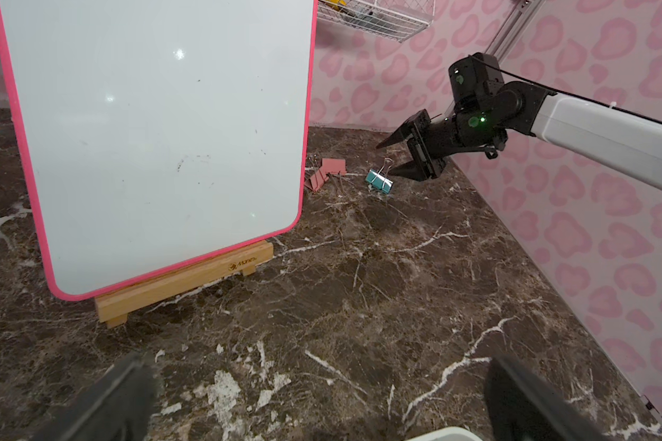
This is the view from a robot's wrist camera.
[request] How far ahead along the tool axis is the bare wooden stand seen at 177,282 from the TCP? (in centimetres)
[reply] Looks like 21.8 centimetres.
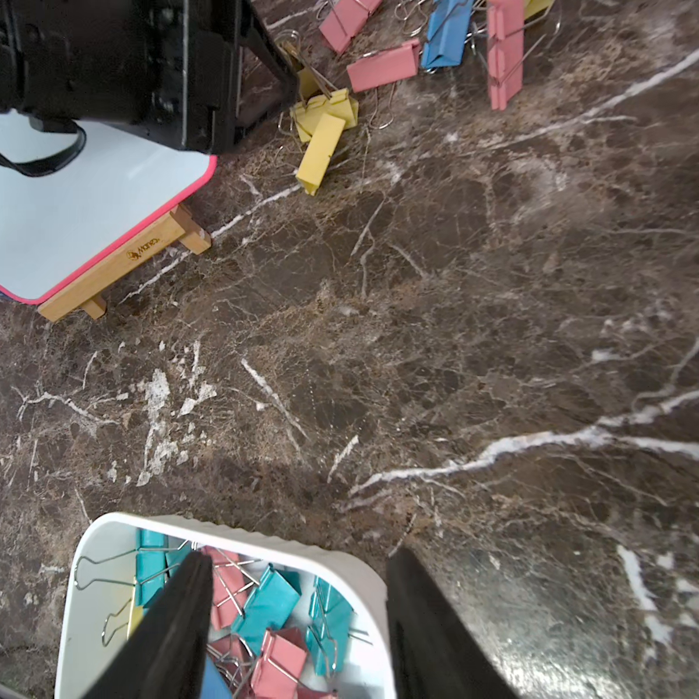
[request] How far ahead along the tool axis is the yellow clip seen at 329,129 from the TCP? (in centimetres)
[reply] Looks like 27.9 centimetres.
